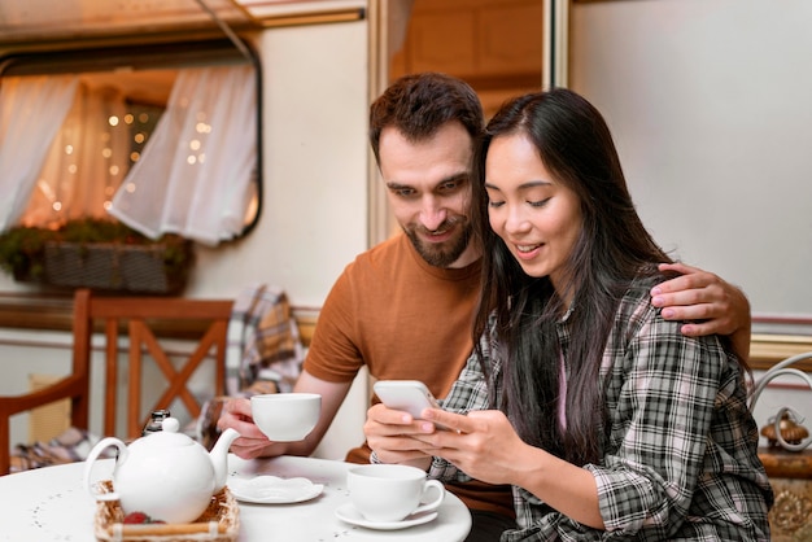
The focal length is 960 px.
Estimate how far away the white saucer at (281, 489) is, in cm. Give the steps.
Endpoints: (228, 488), (324, 488)
True size ≈ 17.5 cm
Apparent size = 324 − 228 = 96 px
Depth = focal length × true size ÷ apparent size = 960 × 17.5 ÷ 96 = 175.0 cm
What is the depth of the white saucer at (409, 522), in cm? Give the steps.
Endpoints: (335, 512), (435, 519)
True size ≈ 16.0 cm
Apparent size = √((435 − 335)² + (519 − 512)²) = 100 px
Depth = focal length × true size ÷ apparent size = 960 × 16.0 ÷ 100 = 153.6 cm
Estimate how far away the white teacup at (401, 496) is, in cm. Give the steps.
Endpoints: (347, 490), (445, 490)
True size ≈ 15.5 cm
Apparent size = 445 − 347 = 98 px
Depth = focal length × true size ÷ apparent size = 960 × 15.5 ÷ 98 = 151.8 cm
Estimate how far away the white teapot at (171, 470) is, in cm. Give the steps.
Endpoints: (84, 470), (227, 470)
True size ≈ 21.3 cm
Apparent size = 227 − 84 = 143 px
Depth = focal length × true size ÷ apparent size = 960 × 21.3 ÷ 143 = 143.0 cm
